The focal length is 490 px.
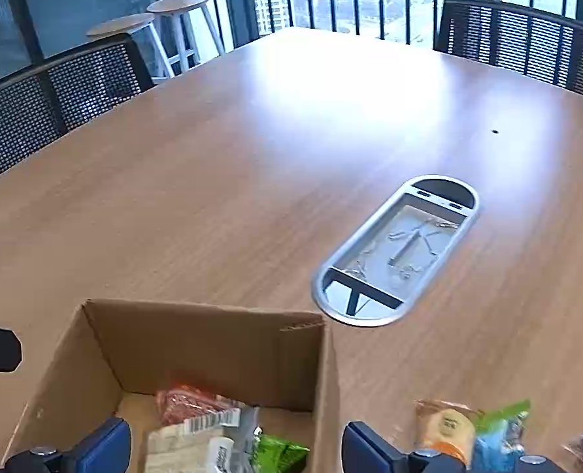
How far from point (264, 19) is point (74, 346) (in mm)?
2207

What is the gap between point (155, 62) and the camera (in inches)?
78.44

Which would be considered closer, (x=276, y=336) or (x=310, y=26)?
(x=276, y=336)

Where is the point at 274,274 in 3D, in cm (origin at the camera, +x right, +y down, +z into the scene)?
(-1.5, 3.5, 44.4)

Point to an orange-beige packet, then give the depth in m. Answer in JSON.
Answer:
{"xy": [443, 428], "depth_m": 0.286}

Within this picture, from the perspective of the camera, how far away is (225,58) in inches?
37.90

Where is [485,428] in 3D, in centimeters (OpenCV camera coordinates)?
(13.4, 12.4, 29.3)

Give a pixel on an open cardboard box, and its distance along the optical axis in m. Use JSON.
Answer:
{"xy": [194, 343], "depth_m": 0.291}

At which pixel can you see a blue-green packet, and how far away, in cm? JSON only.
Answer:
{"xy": [502, 435], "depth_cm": 27.6}

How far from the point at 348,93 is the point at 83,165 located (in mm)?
419

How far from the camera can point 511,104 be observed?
0.729m

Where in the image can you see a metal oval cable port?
(394, 252)

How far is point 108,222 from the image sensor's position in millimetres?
530

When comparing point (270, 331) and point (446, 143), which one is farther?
point (446, 143)

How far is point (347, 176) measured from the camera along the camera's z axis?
0.567m

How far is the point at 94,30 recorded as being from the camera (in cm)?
177.9

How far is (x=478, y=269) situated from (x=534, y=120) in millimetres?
389

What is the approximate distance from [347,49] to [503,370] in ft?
2.553

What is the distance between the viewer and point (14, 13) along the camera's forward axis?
166.4 cm

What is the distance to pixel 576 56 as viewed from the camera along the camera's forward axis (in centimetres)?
85.2

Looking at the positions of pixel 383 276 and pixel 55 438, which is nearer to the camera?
pixel 55 438
